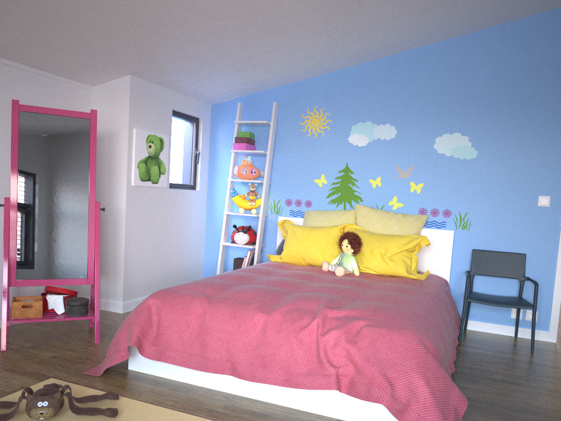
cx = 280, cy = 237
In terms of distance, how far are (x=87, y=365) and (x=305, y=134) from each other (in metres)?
2.74

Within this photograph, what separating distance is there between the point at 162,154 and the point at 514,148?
2852 millimetres

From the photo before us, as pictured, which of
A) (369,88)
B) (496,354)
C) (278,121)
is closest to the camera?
(496,354)

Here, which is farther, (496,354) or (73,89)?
(73,89)

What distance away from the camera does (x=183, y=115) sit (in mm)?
4454

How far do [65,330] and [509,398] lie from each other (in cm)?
280

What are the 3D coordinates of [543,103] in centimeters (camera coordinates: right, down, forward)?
(202, -102, 372)

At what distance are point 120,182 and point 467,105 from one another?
2829 mm

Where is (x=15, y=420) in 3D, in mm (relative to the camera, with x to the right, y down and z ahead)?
(-1105, 764, 2020)

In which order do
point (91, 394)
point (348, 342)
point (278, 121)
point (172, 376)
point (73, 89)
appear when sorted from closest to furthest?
point (348, 342) < point (91, 394) < point (172, 376) < point (73, 89) < point (278, 121)

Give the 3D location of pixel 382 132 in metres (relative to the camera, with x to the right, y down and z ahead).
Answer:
(0.88, -0.90, 4.19)

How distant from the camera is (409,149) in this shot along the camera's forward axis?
162 inches

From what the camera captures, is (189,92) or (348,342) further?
(189,92)

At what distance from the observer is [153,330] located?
2.55 metres

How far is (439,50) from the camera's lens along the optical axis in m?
3.98

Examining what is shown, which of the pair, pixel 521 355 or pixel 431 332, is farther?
pixel 521 355

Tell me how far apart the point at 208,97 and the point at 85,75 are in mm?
1243

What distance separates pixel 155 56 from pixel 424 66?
217cm

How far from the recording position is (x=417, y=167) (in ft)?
13.4

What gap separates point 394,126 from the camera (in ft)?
13.6

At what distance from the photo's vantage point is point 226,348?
238 cm

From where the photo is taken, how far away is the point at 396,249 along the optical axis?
11.6 ft

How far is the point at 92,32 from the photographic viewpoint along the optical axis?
9.57ft
